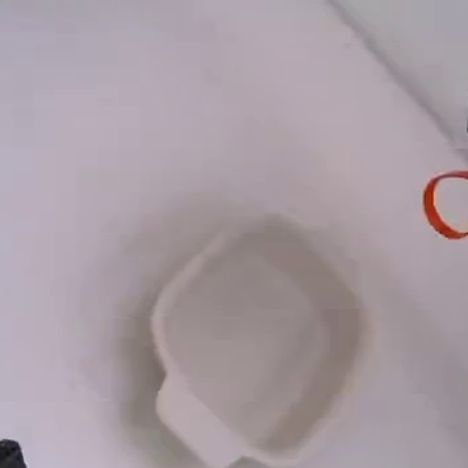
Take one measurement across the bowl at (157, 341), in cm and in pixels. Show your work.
Physical size ≈ 14.3 cm
Edges: (179, 272), (327, 419)
Apparent size = √((327 − 179)² + (419 − 272)²) = 209 px
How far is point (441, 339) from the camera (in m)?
0.56
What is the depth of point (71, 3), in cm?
46.1
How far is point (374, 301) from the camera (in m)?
0.52
